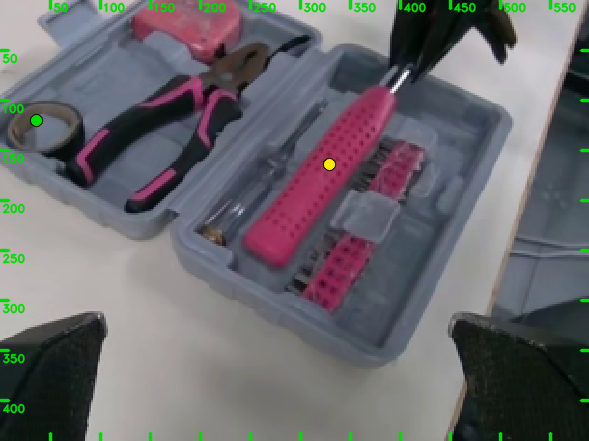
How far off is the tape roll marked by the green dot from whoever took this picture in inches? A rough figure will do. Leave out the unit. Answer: 11
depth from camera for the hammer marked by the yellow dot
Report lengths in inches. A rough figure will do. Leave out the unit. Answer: 10
